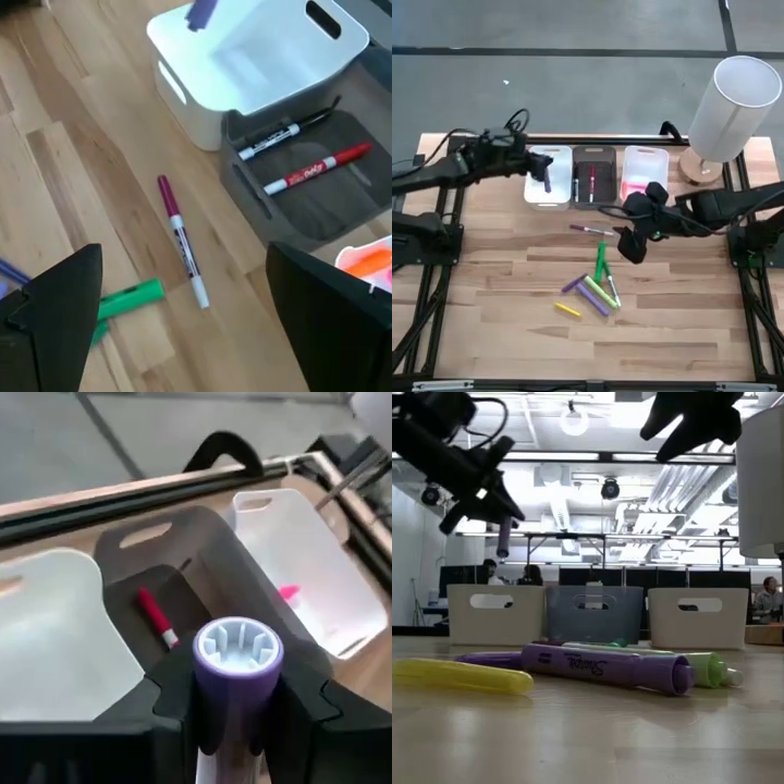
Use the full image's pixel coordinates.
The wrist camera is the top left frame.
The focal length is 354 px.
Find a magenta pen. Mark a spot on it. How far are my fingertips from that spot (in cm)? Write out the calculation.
Where the fingertips would meet: pixel (189, 256), depth ≈ 10.9 cm
Magenta pen: pixel (180, 236), depth ≈ 34.1 cm
Ahead = object depth − fingertip depth = 34.1 − 10.9 = 23.2 cm
Right of the fingertips ≈ 1.4 cm
Down from the fingertips ≈ 2.0 cm
Total distance = √(ahead² + right² + down²) = √(23.2² + 1.4² + 2.0²) = 23.3 cm
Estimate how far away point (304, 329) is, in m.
0.084
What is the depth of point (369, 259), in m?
0.322
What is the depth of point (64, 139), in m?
0.400
